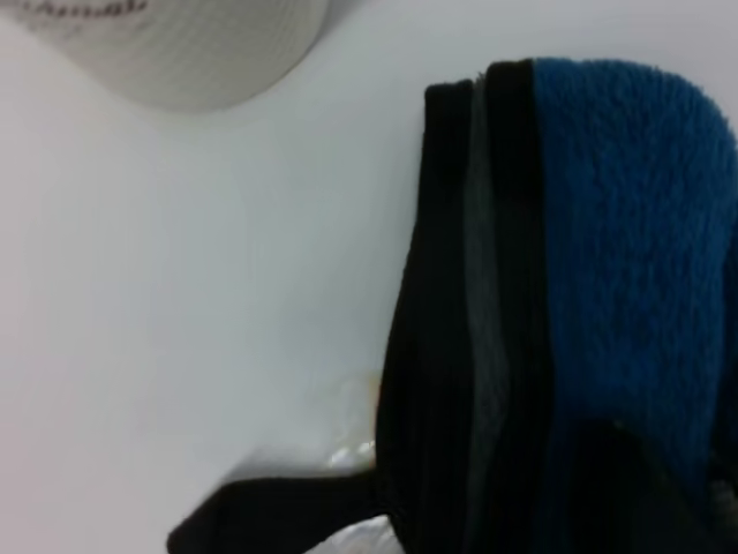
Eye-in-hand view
Query: Pixel x=292, y=317 — depth?
Result: approximately 13.9 centimetres
Query: Pixel x=31, y=247 — depth?
Result: approximately 14.2 centimetres
Query: Pixel x=73, y=417 — depth?
Result: approximately 13.8 centimetres
Query: Pixel x=336, y=45 — depth?
Result: approximately 14.4 centimetres
Query: Pixel x=165, y=374 — depth?
Result: approximately 13.9 centimetres
Query: Pixel x=231, y=438 — depth?
Result: approximately 13.7 centimetres
Query: Give the 3D distance separating pixel x=405, y=59 and pixel x=231, y=438.
Result: approximately 8.3 centimetres
